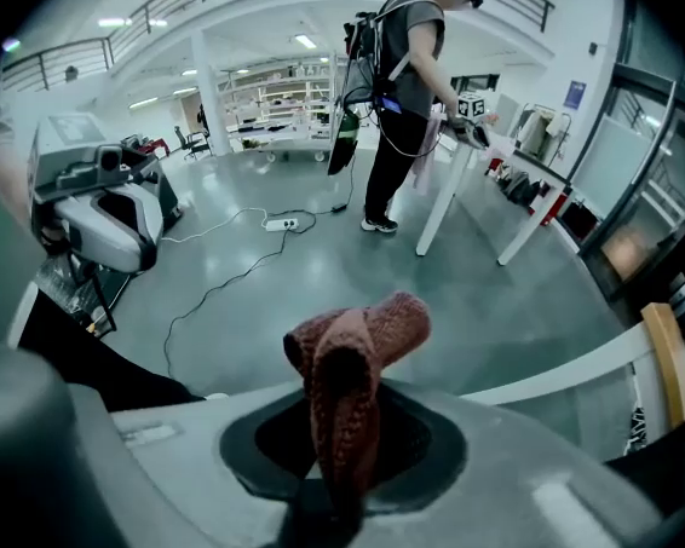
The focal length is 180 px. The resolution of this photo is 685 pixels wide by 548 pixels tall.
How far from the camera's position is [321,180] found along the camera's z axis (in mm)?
1820

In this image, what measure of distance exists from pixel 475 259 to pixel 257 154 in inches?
128.87

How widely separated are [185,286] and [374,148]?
3.21 m

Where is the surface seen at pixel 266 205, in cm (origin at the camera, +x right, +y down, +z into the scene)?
(-65.7, -60.6, 150.5)

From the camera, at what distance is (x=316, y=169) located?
2.03 metres

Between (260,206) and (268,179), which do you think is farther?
(268,179)

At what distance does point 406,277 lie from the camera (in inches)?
40.36

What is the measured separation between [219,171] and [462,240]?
3055 millimetres

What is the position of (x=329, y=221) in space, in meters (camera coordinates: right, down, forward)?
(-0.095, -0.388, 1.346)

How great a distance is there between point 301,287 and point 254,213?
2.918ft

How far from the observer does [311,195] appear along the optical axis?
5.284 feet

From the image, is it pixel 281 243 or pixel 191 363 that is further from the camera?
pixel 281 243

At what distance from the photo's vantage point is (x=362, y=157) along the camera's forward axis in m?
2.39

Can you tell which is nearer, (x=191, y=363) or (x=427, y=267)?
(x=191, y=363)

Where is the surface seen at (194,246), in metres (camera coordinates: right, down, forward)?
(-1.114, -0.225, 1.176)

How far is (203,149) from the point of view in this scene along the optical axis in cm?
297.8

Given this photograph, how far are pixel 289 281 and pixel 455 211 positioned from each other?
64.40 inches

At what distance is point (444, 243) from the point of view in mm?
1238

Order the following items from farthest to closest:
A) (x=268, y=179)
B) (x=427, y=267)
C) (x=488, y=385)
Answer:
(x=268, y=179) → (x=427, y=267) → (x=488, y=385)

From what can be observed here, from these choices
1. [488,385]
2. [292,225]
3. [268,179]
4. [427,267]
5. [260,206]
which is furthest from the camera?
[268,179]

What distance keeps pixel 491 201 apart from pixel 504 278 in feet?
4.78

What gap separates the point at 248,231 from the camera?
1.27 m

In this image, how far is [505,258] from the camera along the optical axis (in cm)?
107.3
